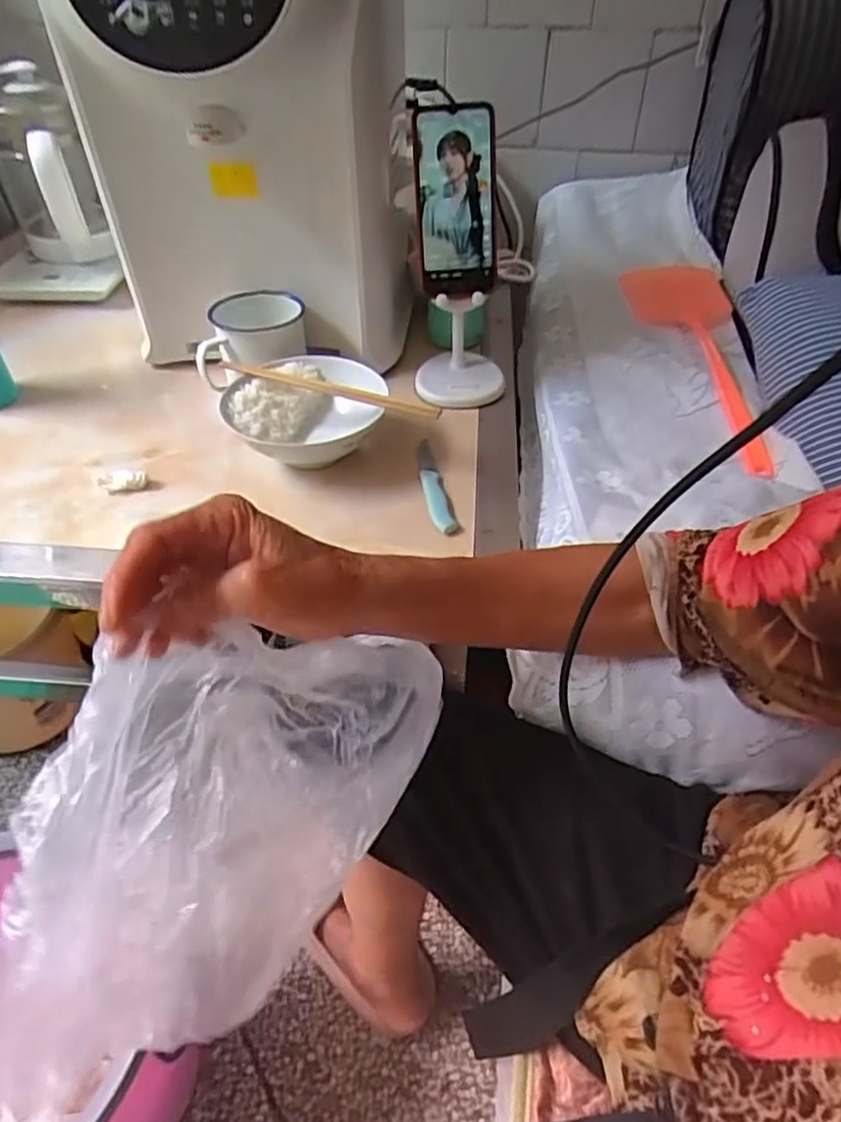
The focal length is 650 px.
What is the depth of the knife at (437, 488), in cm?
61.3
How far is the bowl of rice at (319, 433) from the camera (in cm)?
63.0
